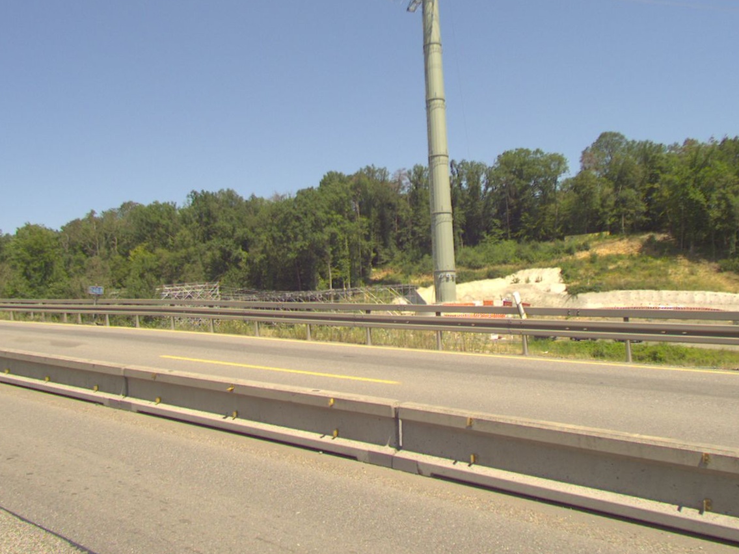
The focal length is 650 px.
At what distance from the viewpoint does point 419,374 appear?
415 inches

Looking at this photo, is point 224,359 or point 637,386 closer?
point 637,386

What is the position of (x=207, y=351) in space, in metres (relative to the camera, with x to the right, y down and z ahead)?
(-3.56, 1.59, 14.05)

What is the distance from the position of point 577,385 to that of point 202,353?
7.94 metres

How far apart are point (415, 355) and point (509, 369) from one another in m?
2.63

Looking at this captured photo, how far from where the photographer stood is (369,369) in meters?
11.0

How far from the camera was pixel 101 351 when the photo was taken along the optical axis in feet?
47.2

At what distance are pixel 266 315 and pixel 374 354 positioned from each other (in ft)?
16.0

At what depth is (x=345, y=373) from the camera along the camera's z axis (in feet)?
34.2

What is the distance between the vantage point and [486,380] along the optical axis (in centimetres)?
973

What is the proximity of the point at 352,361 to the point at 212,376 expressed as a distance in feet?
9.32

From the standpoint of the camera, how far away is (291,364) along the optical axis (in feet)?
38.5

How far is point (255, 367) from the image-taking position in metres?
11.4

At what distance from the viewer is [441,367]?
443 inches

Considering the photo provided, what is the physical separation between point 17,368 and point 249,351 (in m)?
5.37

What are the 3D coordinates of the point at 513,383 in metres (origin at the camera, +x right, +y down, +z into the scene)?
(2.08, 1.49, 9.49)

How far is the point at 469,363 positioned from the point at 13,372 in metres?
7.52

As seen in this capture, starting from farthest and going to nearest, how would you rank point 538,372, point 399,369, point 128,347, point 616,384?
point 128,347
point 399,369
point 538,372
point 616,384

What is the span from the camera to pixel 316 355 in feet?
43.2

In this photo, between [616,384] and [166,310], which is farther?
[166,310]

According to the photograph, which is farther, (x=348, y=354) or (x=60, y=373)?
(x=348, y=354)

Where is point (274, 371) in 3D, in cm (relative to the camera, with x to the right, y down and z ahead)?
(-161, 156, 1093)

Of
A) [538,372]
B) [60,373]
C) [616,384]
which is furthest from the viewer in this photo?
[538,372]
